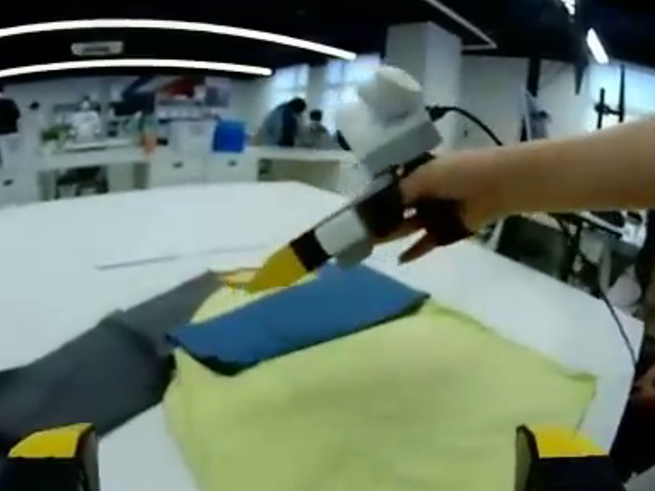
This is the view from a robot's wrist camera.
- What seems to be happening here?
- Someone seems to be folding or arranging cloth with a hand-held gripper.
- Work out how far the dark grey sleeve at pixel (58, 382) is from the camera's viewpoint.
- 8.5in
- What is the distance between the camera and the flat yellow cloth at pixel (377, 440)?
- 8.9in
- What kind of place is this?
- It looks like a bright indoor workspace or lab with a large white table.
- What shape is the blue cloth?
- A long, flat, roughly rectangular strip
